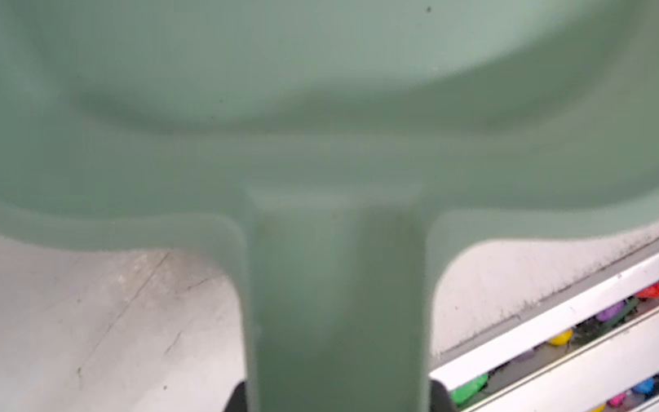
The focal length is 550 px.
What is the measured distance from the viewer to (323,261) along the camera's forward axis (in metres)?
0.08

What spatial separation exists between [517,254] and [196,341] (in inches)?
3.52

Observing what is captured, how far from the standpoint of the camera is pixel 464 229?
0.08m

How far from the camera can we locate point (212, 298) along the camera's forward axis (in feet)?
0.49

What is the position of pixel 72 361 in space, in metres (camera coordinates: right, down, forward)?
(-0.064, 0.035, 0.149)

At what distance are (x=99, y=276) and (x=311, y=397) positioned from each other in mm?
81

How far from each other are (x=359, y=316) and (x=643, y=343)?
0.461 feet

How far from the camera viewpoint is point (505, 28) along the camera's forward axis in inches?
3.80

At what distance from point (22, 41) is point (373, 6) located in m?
0.06

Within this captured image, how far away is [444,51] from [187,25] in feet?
0.15

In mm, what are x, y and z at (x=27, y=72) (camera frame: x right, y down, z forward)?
(-52, -22, 94)

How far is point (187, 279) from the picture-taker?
0.478 feet

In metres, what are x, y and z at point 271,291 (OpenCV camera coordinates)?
(-0.008, 0.010, 0.080)

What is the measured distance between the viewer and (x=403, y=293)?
80mm

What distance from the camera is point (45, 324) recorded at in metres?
0.14

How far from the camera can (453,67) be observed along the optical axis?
9.9 cm

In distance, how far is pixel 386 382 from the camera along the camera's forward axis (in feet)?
0.27
